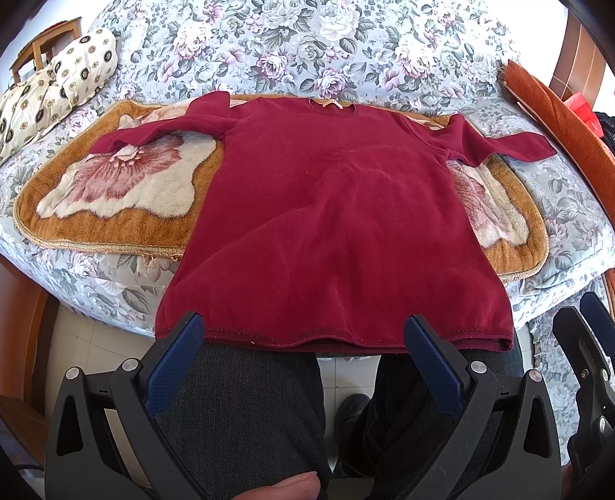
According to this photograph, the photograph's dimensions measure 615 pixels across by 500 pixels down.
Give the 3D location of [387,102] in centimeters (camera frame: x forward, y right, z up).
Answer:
(52.4, 21.2, 39.1)

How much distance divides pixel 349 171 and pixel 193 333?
257 mm

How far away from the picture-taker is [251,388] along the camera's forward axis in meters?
0.143

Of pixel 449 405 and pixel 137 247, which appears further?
pixel 137 247

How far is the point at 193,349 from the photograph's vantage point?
9.5 cm

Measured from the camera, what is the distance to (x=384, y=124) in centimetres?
41.4

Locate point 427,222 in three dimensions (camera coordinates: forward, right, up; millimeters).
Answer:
(266, 147, 34)

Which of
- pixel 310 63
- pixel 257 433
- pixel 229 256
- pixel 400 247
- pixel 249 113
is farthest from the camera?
pixel 310 63

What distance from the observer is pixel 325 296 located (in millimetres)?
201

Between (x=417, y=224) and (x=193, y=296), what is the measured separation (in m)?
0.248

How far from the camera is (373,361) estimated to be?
0.626 m

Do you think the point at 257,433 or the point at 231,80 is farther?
the point at 231,80

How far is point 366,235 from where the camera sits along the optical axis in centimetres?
24.6

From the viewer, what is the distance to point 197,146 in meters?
0.336

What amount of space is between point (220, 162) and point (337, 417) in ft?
2.035

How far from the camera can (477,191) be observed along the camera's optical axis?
1.076ft

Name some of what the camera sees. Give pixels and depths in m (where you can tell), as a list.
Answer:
- brown flowered mat (125, 200): 0.264 m
- spotted cream cushion (55, 83)

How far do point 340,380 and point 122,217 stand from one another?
0.630 meters
